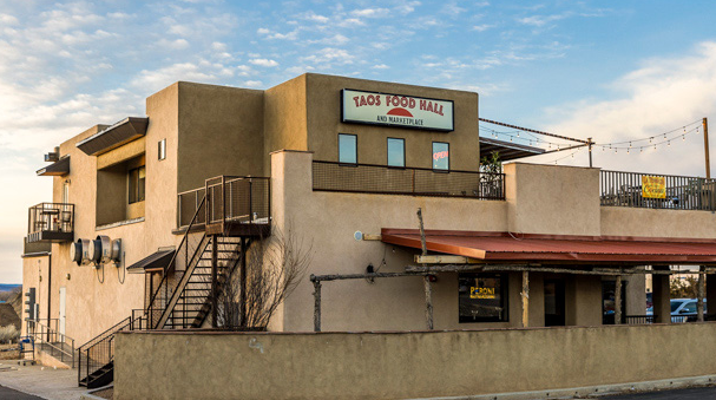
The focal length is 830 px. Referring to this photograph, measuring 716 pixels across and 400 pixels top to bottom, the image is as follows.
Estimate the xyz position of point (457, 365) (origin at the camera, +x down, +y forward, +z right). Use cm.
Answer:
(341, 1714, 205)

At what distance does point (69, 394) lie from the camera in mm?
20651

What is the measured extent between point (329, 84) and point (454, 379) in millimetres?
12273

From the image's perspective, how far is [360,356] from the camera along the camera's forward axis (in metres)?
16.4

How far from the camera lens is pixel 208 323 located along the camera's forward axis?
2253cm

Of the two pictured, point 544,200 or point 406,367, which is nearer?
point 406,367

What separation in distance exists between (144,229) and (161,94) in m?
4.64

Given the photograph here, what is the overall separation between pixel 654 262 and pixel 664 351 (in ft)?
12.2

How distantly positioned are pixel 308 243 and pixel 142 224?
30.2 feet

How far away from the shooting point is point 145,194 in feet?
92.1

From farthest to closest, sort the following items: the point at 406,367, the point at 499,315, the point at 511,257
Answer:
the point at 499,315 → the point at 511,257 → the point at 406,367

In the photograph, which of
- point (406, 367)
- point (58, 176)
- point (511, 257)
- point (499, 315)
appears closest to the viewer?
point (406, 367)

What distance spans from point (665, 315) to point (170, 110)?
58.1ft

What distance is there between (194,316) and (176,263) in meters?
2.35

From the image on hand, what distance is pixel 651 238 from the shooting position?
27528 mm

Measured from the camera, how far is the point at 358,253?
71.9 ft

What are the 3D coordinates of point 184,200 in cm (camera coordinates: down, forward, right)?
(0, 2520, -530)

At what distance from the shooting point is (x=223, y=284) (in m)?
21.8

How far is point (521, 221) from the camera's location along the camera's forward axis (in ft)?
79.8

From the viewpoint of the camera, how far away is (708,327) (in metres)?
21.2

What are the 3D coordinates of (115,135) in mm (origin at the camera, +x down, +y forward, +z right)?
(-2298, 29208, -8609)

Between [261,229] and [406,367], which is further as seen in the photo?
[261,229]

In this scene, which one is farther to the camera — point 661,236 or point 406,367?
point 661,236
